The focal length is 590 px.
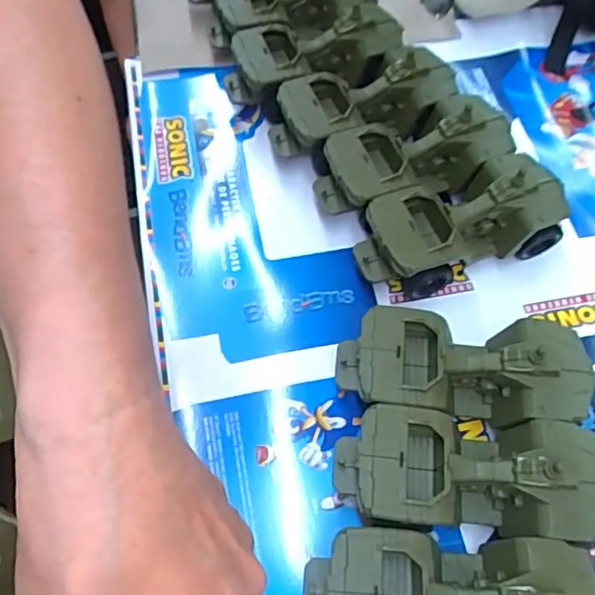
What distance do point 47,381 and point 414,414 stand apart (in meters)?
0.31

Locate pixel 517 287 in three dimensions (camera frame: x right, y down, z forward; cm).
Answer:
(20.3, -0.9, 54.5)

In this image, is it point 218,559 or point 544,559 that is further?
point 544,559

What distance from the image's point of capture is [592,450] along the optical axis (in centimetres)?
41.0

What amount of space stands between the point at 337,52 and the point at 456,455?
422 mm

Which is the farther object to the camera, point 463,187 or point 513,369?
point 463,187

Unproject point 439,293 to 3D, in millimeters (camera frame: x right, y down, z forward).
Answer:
(131, -3, 542)

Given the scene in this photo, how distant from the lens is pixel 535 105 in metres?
0.65

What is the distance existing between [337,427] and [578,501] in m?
0.18

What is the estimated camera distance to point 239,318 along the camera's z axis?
1.735 ft

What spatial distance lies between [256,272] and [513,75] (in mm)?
380

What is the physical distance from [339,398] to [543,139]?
14.54 inches

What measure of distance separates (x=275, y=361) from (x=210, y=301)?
84 millimetres

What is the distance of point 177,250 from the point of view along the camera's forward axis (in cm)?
56.2

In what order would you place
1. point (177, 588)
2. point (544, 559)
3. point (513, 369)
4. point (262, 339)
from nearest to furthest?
point (177, 588) → point (544, 559) → point (513, 369) → point (262, 339)

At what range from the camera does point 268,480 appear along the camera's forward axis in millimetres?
465

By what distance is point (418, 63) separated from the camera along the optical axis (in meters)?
0.56

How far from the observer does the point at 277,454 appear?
1.557 feet

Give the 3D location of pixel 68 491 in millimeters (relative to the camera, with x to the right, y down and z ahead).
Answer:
(-58, 50, 151)

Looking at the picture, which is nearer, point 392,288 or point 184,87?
point 392,288

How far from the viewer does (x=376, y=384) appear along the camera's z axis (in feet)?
1.42

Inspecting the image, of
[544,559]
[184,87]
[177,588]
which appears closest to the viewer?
[177,588]

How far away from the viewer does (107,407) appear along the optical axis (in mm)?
160
